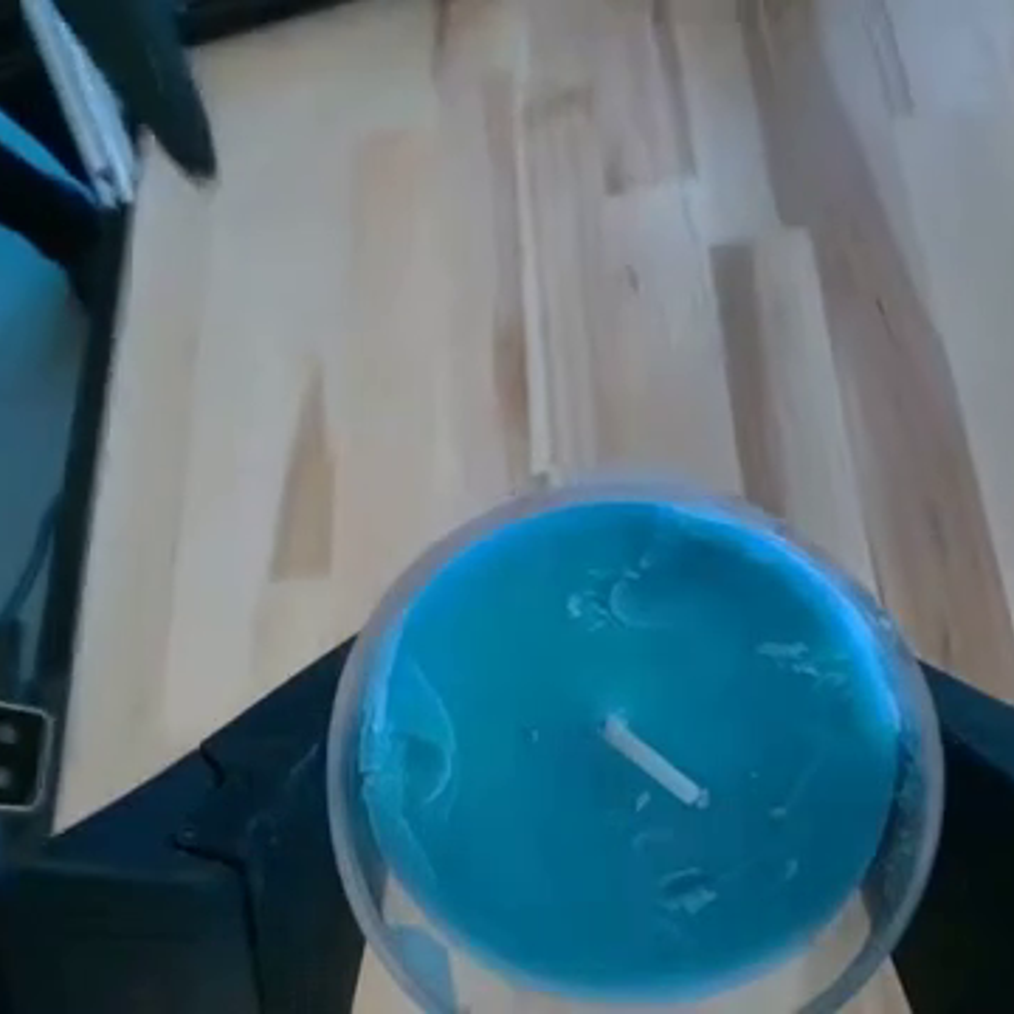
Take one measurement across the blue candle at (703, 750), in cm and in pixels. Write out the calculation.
True size ≈ 4.6 cm
Endpoints: (359, 750), (897, 750)
Size in pixels = 897 - 359 = 538 px
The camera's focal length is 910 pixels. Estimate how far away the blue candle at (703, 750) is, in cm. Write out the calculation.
Depth = focal length * true size / size in pixels = 910 * 4.6 / 538 = 7.8 cm
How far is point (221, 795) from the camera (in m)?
0.065
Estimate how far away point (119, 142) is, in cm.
53.0
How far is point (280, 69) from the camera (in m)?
0.534
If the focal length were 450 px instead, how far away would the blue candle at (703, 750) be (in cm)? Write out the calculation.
Depth = focal length * true size / size in pixels = 450 * 4.6 / 538 = 3.8 cm
